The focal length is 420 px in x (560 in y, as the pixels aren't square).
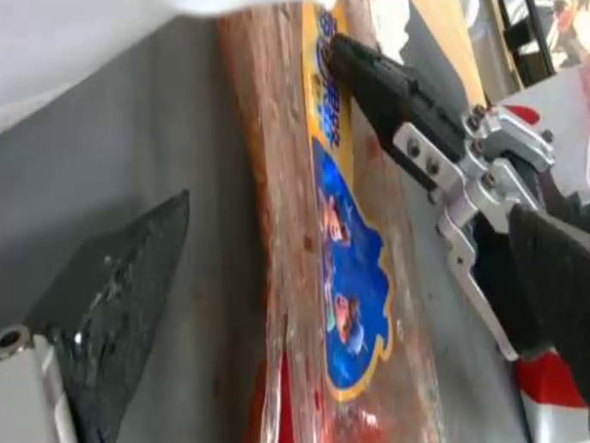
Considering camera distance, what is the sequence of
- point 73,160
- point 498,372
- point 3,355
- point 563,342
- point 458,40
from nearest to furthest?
point 3,355, point 563,342, point 73,160, point 498,372, point 458,40

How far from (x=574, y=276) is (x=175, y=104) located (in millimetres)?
131

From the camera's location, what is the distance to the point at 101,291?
0.281 feet

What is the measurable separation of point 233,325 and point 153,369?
0.033 metres

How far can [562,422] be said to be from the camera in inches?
14.85

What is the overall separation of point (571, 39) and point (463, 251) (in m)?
1.440

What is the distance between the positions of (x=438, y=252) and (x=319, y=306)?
0.231 meters

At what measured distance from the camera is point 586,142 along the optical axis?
36.8 cm

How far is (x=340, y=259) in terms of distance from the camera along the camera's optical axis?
141 millimetres

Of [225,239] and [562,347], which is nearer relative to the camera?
[562,347]

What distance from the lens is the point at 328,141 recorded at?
0.149 m

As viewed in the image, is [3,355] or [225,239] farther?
[225,239]

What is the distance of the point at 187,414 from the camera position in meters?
0.127

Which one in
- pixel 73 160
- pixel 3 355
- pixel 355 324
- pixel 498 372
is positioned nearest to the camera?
pixel 3 355

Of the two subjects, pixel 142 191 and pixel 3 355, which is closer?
pixel 3 355

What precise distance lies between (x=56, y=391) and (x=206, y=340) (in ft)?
0.218

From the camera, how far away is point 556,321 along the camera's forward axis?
101 millimetres

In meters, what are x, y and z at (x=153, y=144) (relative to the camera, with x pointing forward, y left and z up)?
(0.142, 0.047, 0.019)

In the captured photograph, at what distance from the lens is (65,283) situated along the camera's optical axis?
0.088 meters

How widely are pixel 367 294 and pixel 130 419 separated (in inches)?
3.26

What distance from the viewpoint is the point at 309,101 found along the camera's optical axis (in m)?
0.143

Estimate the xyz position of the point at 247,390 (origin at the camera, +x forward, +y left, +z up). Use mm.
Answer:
(147, 16, -44)

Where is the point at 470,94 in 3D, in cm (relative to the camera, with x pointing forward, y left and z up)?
(63.1, -27.3, 14.9)
